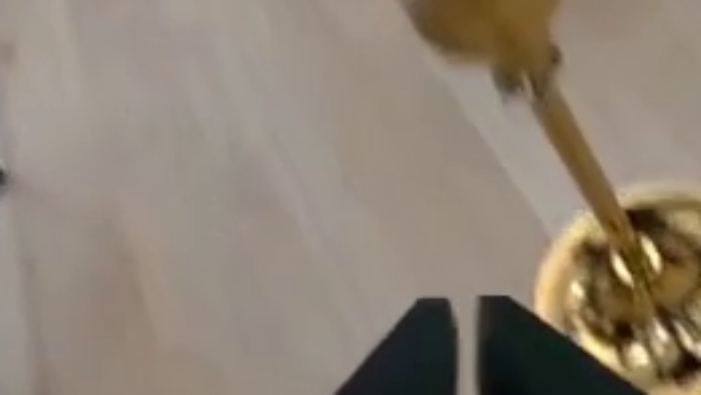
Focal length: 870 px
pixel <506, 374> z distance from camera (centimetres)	9
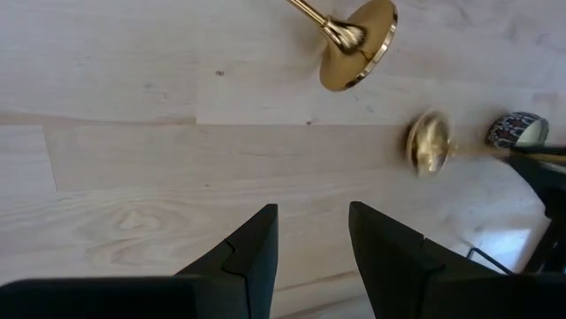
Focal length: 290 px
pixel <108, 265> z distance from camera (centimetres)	23
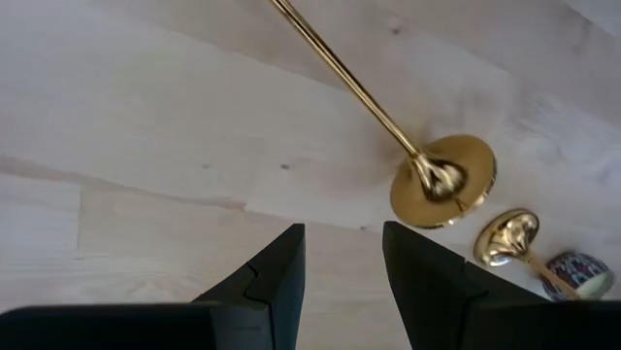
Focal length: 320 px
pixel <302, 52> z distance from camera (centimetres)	17
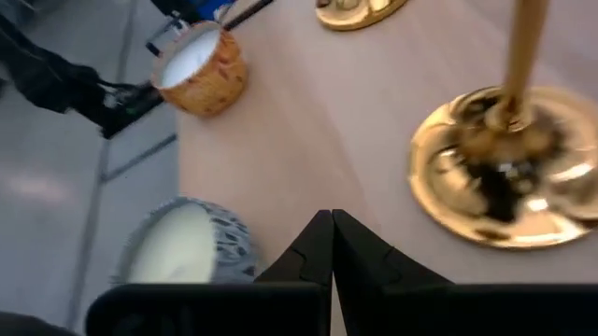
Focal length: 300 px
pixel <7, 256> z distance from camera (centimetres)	213
